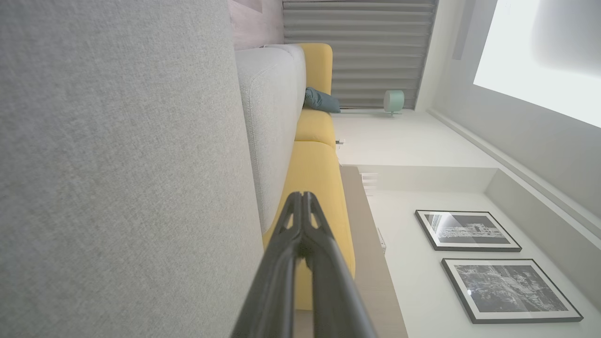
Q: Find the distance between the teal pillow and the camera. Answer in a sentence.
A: The camera is separated from the teal pillow by 2.45m.
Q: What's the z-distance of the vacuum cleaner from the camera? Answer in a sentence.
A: I can't spot any vacuum cleaner.
